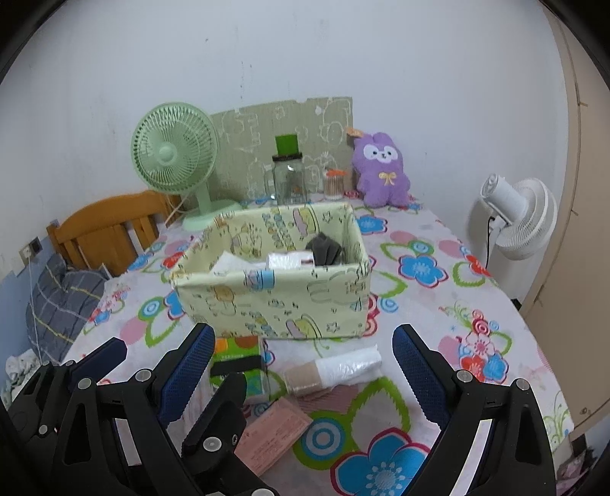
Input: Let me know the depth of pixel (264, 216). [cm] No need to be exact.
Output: 32 centimeters
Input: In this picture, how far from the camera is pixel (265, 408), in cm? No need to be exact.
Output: 19 centimeters
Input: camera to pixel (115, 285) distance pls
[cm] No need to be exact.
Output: 38 centimeters
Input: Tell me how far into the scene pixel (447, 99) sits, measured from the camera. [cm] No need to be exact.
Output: 48 centimeters
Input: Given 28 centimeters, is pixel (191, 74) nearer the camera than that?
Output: no
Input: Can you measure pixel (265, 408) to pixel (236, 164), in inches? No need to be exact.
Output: 25 inches
